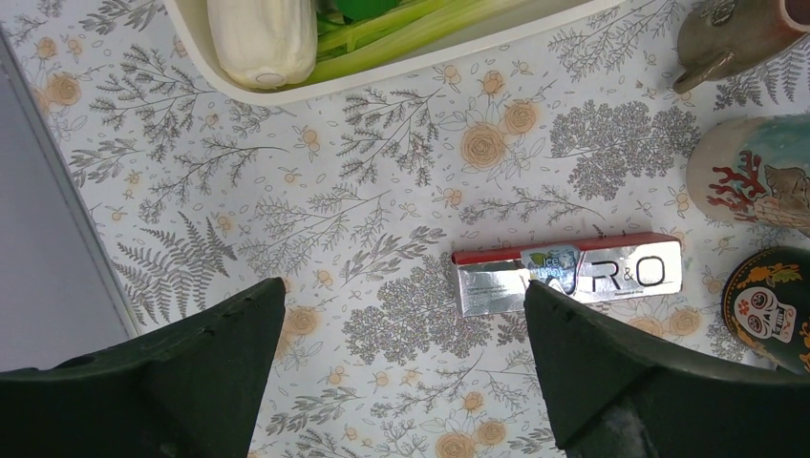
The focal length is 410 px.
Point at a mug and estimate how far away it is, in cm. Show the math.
Pixel: (749, 161)
Opposite edges: (747, 119), (747, 221)
Size in the image = 221 - 119 = 102 px
True size ≈ 8.0 cm
Depth = focal length × true size / size in the image = 410 × 8.0 / 102 = 32.2 cm
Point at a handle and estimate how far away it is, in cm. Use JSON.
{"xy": [698, 73], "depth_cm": 31.9}
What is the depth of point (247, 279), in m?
0.40
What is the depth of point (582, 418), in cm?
9.8
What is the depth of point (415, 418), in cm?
41.4
